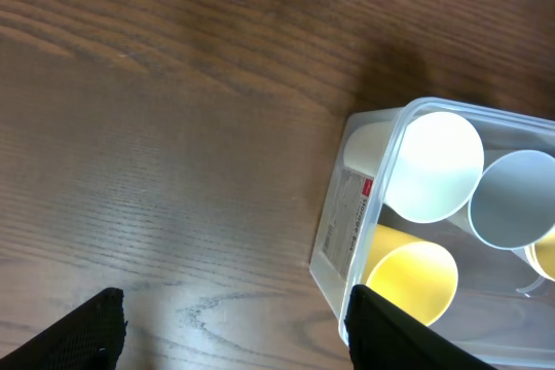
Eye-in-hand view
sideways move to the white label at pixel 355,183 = Right by 9.8 cm
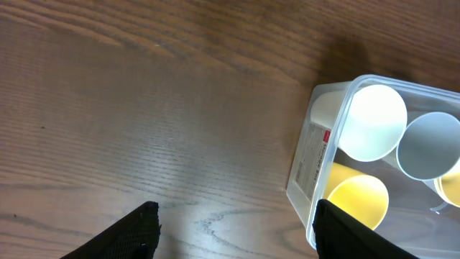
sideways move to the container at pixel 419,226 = Right by 31.1 cm
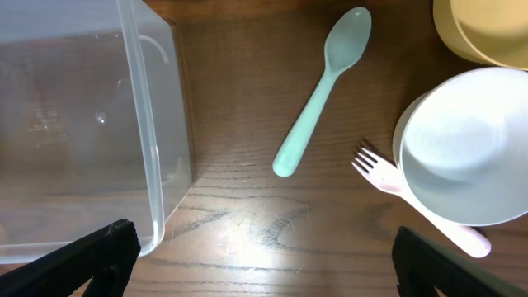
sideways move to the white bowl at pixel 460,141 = Right by 18.0 cm
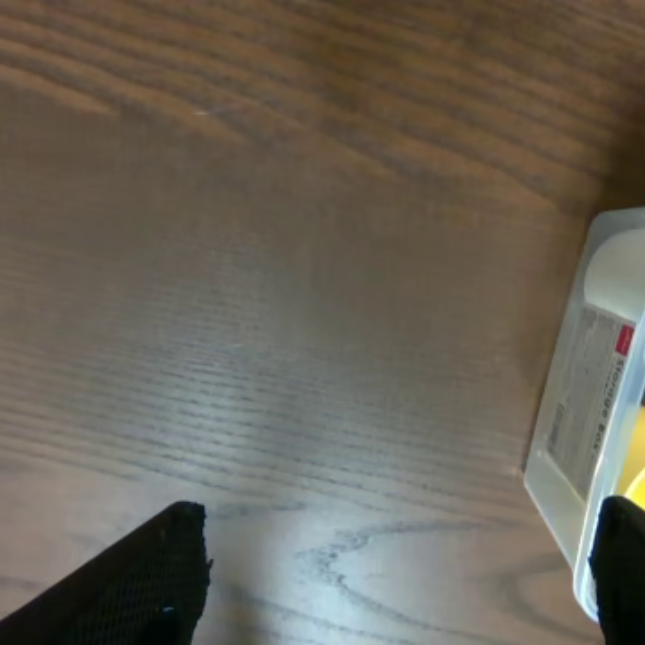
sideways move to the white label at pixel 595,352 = Right by 9.5 cm
